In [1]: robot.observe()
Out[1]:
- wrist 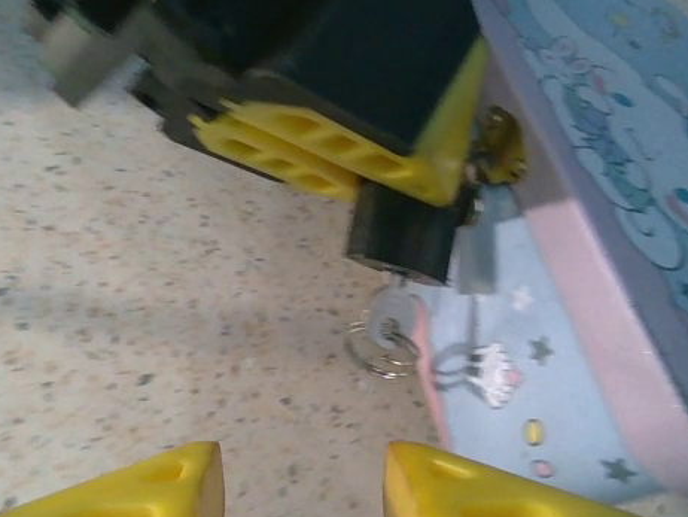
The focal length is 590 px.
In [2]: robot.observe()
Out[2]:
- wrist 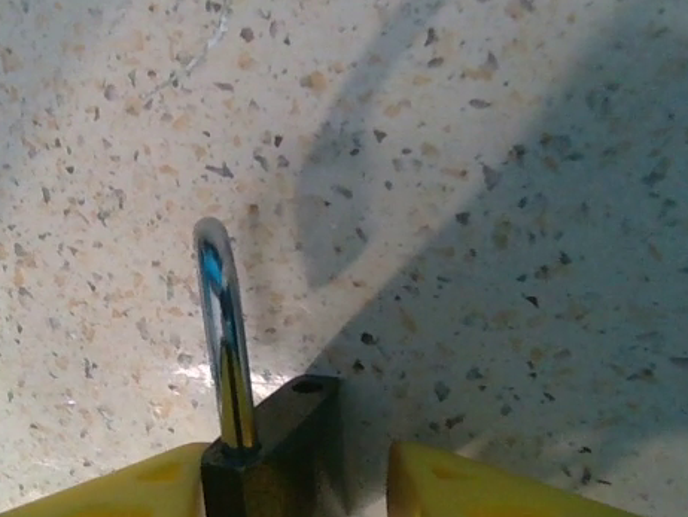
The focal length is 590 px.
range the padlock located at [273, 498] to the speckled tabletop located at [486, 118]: 6 cm
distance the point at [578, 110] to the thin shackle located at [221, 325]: 6 cm
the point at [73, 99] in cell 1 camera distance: 14 cm
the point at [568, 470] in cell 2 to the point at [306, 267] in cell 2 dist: 5 cm
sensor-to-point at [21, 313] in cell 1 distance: 20 cm
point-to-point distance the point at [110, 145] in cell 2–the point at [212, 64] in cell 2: 3 cm
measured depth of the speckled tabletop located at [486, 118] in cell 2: 8 cm
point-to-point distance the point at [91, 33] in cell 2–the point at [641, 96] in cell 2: 9 cm
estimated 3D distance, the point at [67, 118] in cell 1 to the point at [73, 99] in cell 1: 12 cm
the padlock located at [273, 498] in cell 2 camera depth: 8 cm
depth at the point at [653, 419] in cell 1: 13 cm
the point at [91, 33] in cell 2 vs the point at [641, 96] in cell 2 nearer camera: the point at [641, 96] in cell 2
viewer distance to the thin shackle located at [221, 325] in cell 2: 8 cm
